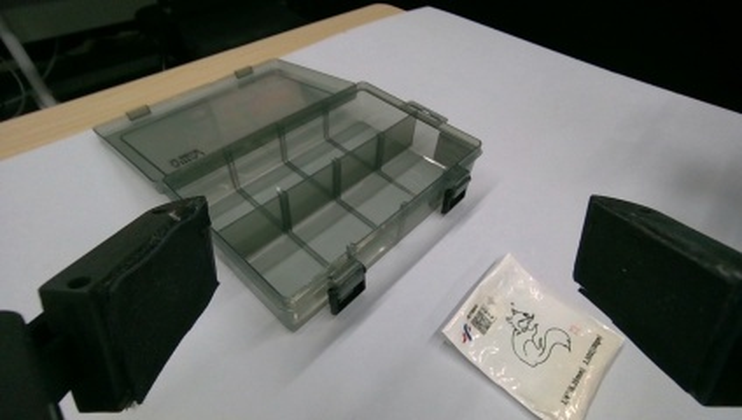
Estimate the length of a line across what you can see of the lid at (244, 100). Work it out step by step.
True size ≈ 19.7 cm
Edges: (124, 155), (313, 70)
Size in pixels = √((313 − 124)² + (155 − 70)²) = 207 px
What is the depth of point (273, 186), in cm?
30.4
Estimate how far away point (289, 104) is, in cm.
37.0
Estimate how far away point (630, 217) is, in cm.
7.8
